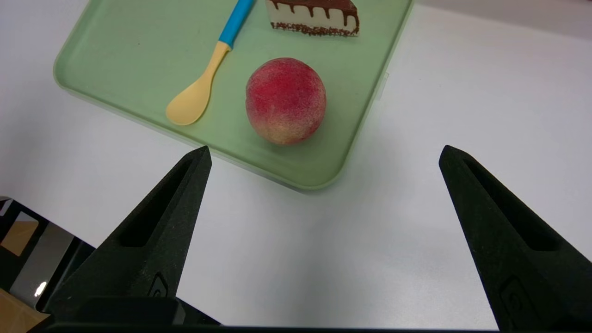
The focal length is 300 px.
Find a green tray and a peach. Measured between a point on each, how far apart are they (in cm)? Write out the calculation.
Green tray: pixel (138, 47), depth ≈ 36.1 cm
Peach: pixel (286, 97), depth ≈ 23.7 cm
Offset in the image plane ≈ 20.6 cm
Depth offset = 36.1 − 23.7 = 12.4 cm
Total distance = √(offset in the image plane² + depth offset²) = √(20.6² + 12.4²) = 24.0 cm
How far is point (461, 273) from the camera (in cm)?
24.9
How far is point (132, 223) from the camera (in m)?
0.078
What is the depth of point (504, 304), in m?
0.077
